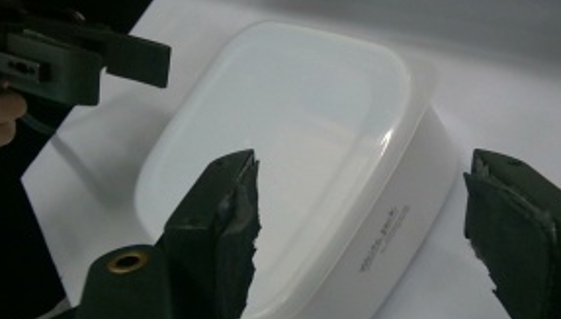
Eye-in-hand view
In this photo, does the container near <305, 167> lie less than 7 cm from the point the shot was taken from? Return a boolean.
false
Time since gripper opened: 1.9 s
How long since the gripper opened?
1.9 s
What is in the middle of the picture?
A white lidded container
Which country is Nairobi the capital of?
Kenya
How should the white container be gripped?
Grip it gently by opposite sides, keeping it level so the lid stays on.
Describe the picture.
Dark gripper jaws surround a white, rounded container with a lid on a white surface, with another dark gripper-like device at the upper left.
